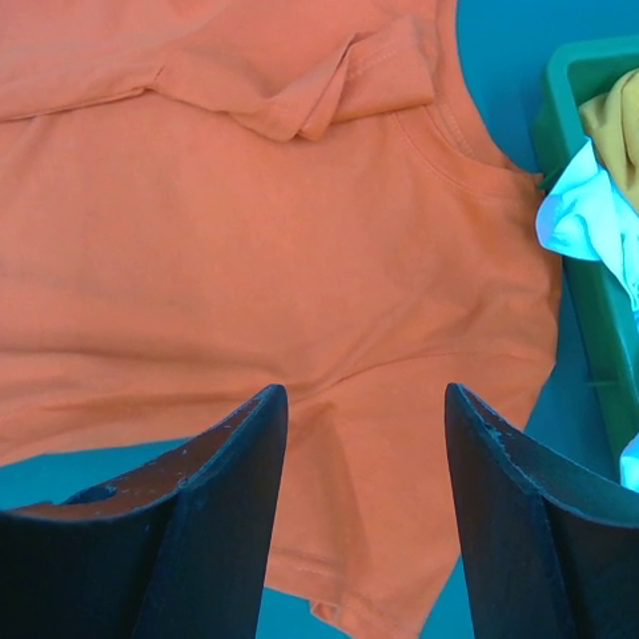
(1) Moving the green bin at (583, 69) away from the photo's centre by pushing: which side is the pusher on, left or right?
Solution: left
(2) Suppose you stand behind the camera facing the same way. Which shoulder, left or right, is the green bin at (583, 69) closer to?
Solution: right
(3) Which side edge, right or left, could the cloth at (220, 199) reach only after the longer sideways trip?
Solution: right
